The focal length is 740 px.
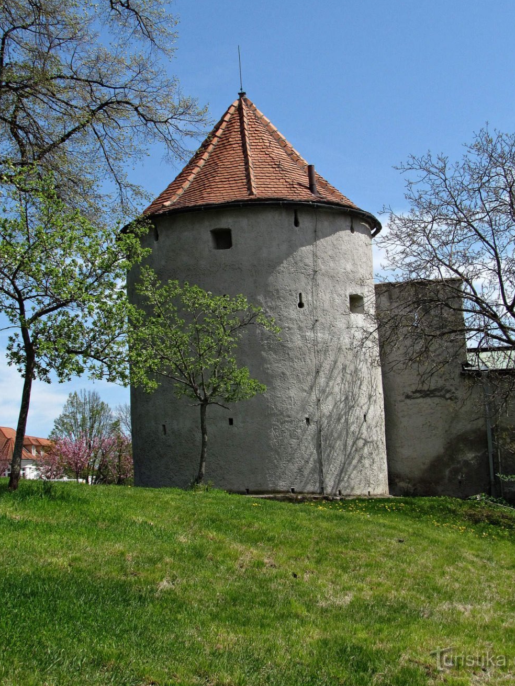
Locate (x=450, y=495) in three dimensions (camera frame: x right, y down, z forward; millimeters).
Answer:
(4925, 3907, 18877)

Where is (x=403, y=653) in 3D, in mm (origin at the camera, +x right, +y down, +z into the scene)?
(1120, 2378, 5679)

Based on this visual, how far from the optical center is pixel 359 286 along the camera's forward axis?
1724cm

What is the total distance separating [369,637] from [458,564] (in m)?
4.37

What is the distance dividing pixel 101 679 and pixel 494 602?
527cm

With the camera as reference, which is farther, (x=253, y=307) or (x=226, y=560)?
(x=253, y=307)

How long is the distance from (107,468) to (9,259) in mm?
32892

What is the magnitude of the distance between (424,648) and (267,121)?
16133mm

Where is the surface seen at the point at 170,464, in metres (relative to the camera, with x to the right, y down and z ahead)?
(-1.88, 2.64, 16.20)

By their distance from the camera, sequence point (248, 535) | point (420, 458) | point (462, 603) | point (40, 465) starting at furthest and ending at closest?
1. point (40, 465)
2. point (420, 458)
3. point (248, 535)
4. point (462, 603)

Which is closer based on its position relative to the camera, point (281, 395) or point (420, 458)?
point (281, 395)

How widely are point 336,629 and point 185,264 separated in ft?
37.8

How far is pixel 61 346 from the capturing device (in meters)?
8.87

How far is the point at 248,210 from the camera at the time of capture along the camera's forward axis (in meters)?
16.4

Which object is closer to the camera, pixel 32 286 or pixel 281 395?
pixel 32 286

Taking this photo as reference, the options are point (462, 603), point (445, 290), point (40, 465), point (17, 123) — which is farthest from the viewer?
point (40, 465)

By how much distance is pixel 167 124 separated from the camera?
1300 centimetres

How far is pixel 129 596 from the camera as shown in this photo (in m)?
6.00

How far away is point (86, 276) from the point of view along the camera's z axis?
30.5 ft

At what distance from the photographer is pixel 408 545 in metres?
10.4

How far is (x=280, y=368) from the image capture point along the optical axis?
1587 cm

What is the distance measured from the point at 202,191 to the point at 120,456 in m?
24.0

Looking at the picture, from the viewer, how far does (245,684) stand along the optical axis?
4.65 metres
